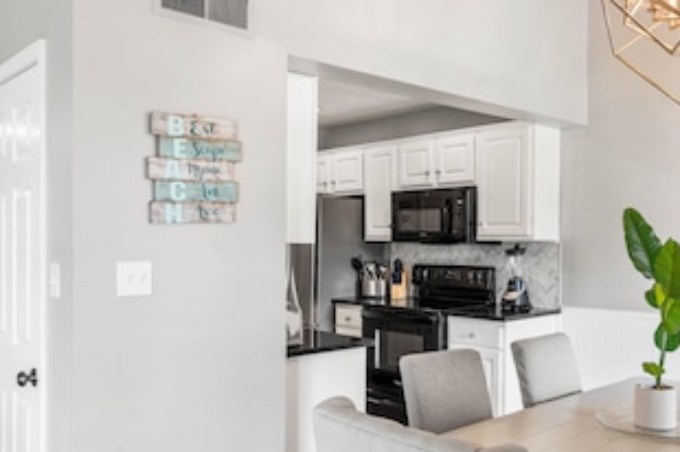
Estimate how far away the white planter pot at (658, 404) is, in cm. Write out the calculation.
Endpoints: (656, 383), (656, 432)
Real span ≈ 15.7 cm
Span in the image = 432 − 383 = 49 px
Focal length ≈ 670 px
Depth = focal length × real span / span in the image = 670 × 15.7 / 49 = 214.7 cm
